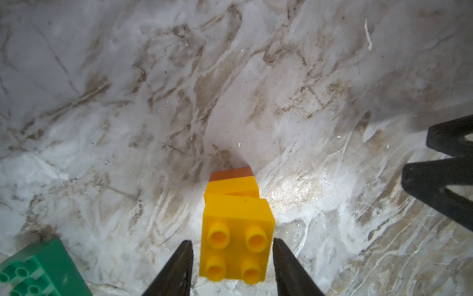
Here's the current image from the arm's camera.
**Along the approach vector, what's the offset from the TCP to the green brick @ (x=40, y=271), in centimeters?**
roughly 1.4 cm

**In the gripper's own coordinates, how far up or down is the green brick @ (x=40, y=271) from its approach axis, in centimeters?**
down: 4.7 cm

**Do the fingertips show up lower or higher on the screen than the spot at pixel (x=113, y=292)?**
higher

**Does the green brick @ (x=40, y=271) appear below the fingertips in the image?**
yes

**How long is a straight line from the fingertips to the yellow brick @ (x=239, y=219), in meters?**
roughly 0.034 m

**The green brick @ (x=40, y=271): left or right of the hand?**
left

